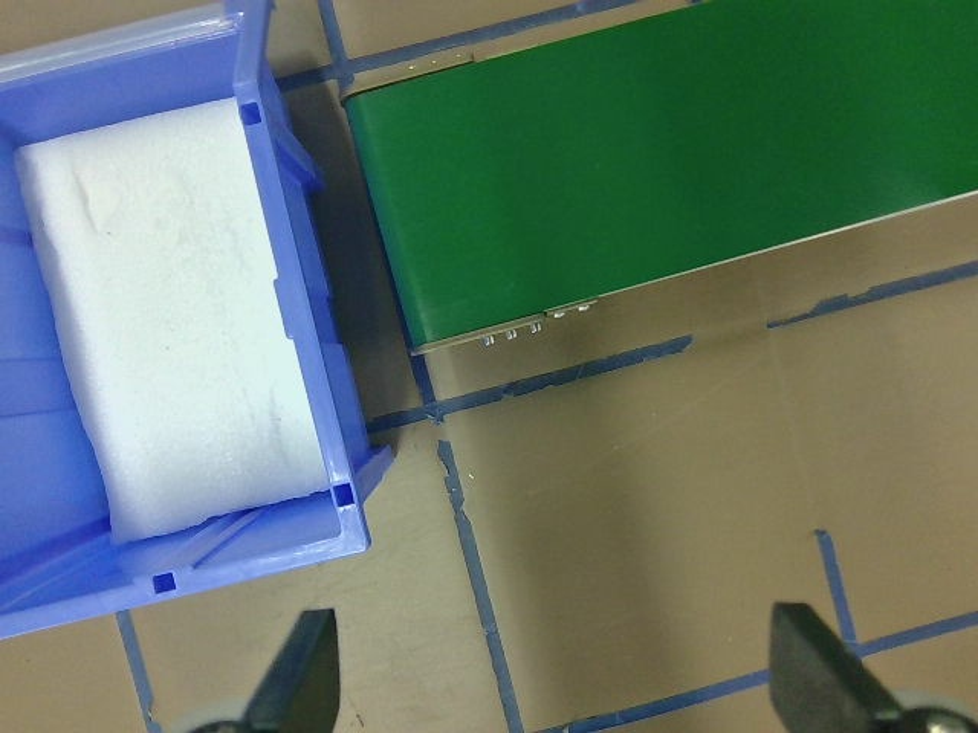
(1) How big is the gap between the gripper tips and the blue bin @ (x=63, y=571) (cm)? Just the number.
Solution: 35.6
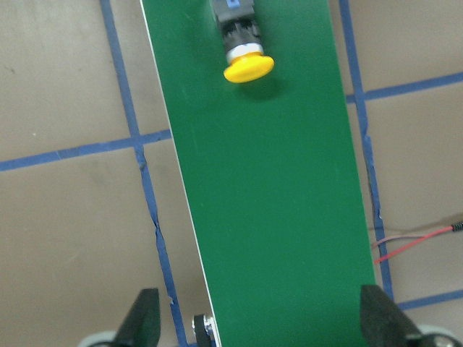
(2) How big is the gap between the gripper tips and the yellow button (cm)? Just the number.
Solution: 15.9
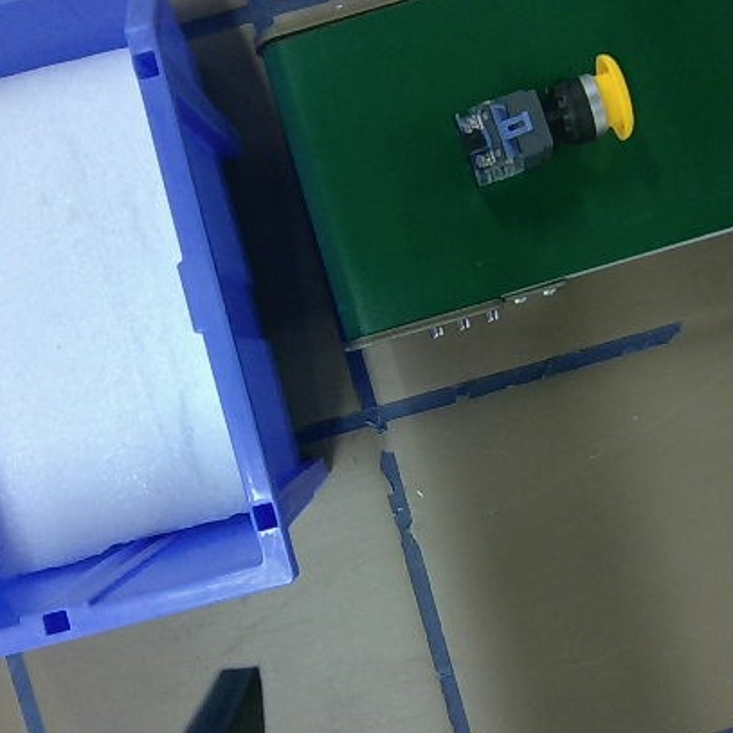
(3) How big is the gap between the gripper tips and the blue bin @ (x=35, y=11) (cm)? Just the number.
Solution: 40.5
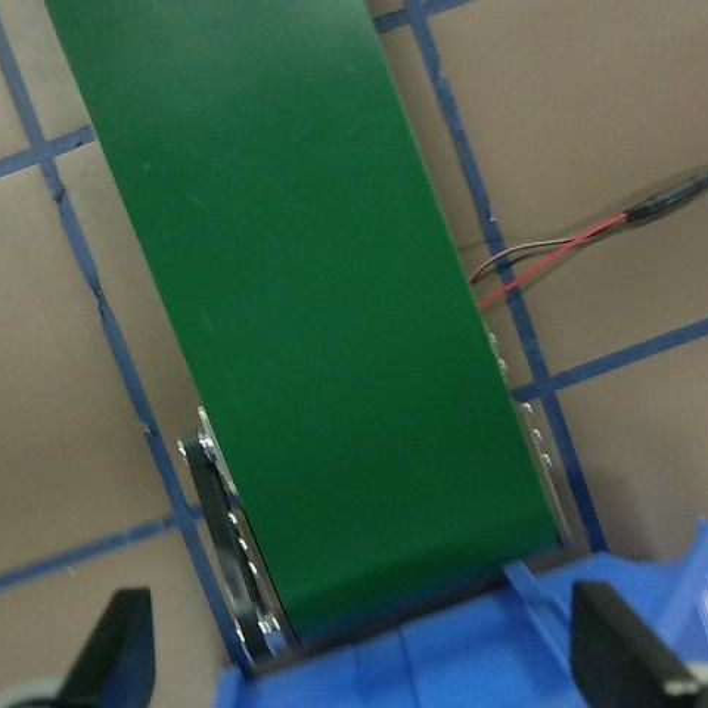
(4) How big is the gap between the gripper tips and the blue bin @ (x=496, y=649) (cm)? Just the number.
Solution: 23.8
